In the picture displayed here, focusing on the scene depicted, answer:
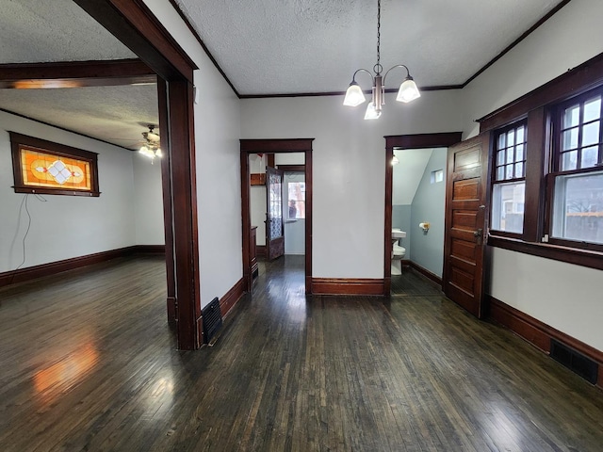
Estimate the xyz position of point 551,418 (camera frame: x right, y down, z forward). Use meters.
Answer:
(1.48, 1.14, 1.43)

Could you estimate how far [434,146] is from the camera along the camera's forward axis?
3291 mm

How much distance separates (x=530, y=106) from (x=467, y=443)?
270 cm

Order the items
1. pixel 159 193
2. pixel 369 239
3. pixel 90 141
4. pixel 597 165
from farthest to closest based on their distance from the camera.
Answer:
pixel 159 193 → pixel 90 141 → pixel 369 239 → pixel 597 165

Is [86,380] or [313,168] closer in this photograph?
[86,380]

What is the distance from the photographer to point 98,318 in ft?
9.04

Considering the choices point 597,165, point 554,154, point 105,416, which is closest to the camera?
point 105,416

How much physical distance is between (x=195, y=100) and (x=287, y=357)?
7.86ft

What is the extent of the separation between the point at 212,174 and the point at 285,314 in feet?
5.89

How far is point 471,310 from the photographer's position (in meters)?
2.81

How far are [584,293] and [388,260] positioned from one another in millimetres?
1837

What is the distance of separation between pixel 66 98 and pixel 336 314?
185 inches

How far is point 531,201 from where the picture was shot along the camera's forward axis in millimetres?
2205

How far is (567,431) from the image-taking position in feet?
4.40

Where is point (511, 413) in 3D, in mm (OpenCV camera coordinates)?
(1277, 1145, 1467)

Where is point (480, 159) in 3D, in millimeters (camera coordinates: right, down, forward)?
(2032, -756, 2740)

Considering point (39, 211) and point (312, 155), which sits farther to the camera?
point (39, 211)

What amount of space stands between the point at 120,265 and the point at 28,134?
2795 millimetres

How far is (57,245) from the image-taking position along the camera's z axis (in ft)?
14.8

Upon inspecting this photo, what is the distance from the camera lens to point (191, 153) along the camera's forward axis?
6.84 ft

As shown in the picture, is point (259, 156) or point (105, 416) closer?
point (105, 416)

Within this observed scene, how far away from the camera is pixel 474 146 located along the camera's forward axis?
2824 mm

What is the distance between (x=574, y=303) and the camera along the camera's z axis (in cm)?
185
